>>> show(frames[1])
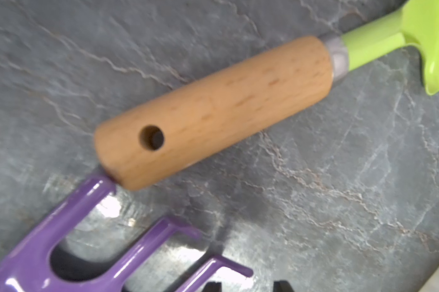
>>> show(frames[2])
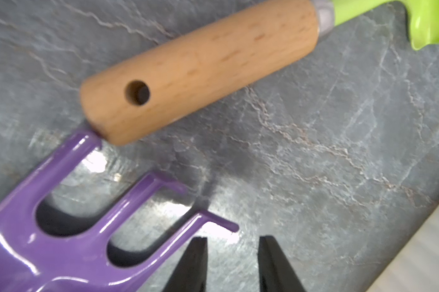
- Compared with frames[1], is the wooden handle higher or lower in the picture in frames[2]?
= higher
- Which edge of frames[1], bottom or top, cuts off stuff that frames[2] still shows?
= bottom
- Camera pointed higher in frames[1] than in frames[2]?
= yes
